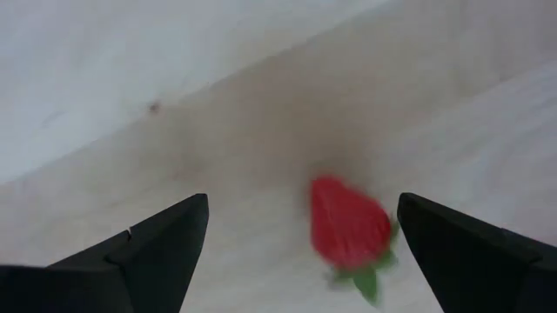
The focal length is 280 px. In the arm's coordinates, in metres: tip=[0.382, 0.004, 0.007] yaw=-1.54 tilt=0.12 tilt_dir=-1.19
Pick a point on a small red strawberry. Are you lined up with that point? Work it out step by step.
Small red strawberry: at (349, 229)
Spot straight below the gripper: (299, 192)
Offset right in the image ≈ 0.015 m
Offset up in the image ≈ -0.005 m
Image right, in the arm's axes = (cos(yaw), sin(yaw)) = (cos(-1.54), sin(-1.54)) = (0.031, -1.000)
Image up, in the arm's axes = (-sin(yaw), cos(yaw)) = (1.000, 0.031)
Move = offset right × image right + offset up × image up = 0.015 × (0.031, -1.000) + (-0.005) × (1.000, 0.031) = (-0.005, -0.015) m
Goal = tip + move = (0.382, 0.004) + (-0.005, -0.015) = (0.377, -0.011) m
Length of the move = √((-0.005)² + (-0.015)²) = 0.016 m
Lined up (within 0.02 m)? 0.016 < 0.02, so yes
